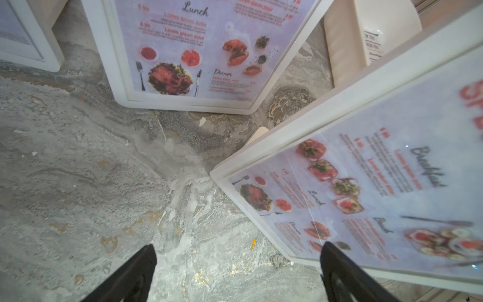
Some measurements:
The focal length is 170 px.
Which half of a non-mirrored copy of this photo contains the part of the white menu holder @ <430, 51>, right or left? right
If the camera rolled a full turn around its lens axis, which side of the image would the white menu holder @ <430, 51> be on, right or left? right
